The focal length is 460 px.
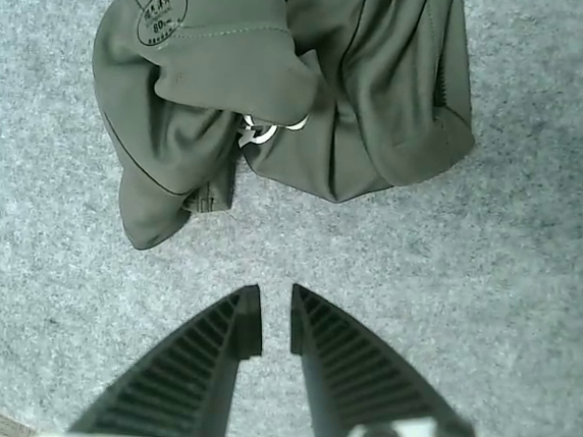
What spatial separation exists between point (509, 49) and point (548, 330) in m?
0.128

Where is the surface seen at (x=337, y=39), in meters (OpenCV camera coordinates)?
(0.019, -0.075, 0.195)

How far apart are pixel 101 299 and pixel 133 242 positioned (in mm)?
39

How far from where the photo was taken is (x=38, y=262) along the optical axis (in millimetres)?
239

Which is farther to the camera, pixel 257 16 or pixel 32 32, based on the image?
pixel 32 32

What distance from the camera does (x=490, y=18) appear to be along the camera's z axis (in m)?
0.199

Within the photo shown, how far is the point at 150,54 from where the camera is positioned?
0.569 feet

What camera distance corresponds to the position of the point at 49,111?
227 mm

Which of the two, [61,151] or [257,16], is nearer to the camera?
[257,16]

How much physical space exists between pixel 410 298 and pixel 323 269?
0.043 meters

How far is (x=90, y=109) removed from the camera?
0.225 metres

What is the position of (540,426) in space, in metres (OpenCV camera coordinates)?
(0.119, 0.099, 0.226)

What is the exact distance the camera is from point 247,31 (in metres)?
0.164

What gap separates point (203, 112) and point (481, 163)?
12.4 cm

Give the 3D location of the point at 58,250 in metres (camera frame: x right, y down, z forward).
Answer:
(-0.120, 0.016, 0.237)

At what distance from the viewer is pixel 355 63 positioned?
19.7cm

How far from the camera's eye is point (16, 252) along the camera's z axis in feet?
0.785

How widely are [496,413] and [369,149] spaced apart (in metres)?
0.141

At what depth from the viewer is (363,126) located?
0.197 m

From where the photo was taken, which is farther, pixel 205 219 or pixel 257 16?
pixel 205 219

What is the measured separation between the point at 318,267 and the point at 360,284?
0.84 inches
